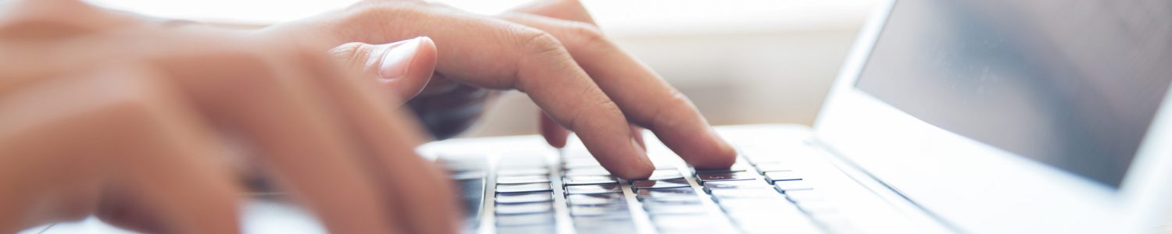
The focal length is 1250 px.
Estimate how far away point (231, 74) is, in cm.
21.2
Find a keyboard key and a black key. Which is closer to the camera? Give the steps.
Keyboard key: pixel (759, 206), depth ≈ 25.8 cm
Black key: pixel (734, 185), depth ≈ 28.5 cm
Comparison: 25.8 < 28.5
Answer: keyboard key
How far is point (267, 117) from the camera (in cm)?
21.1
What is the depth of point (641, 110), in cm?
33.2
